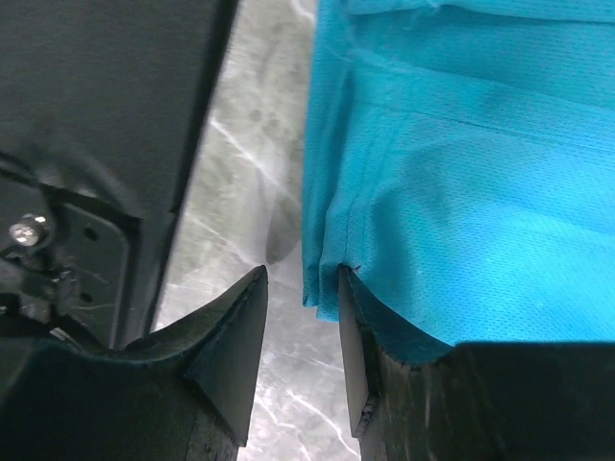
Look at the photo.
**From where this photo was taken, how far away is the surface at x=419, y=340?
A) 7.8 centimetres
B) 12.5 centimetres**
A

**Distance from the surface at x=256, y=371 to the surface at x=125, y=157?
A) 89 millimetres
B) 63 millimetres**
A

